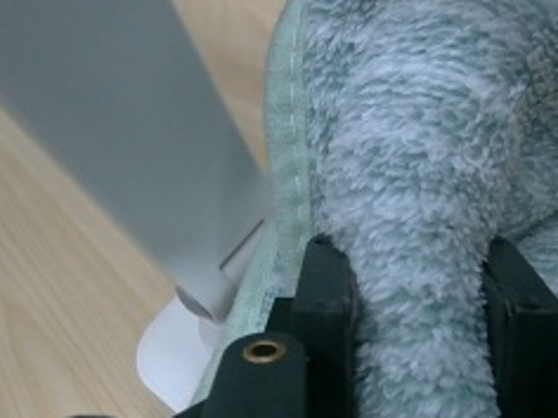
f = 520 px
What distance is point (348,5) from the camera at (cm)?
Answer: 10.0
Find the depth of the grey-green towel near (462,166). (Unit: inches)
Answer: 3.3
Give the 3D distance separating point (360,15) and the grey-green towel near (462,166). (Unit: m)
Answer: 0.037
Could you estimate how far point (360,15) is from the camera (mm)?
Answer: 99
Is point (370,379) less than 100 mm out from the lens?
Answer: Yes.
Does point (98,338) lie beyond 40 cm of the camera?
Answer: No.
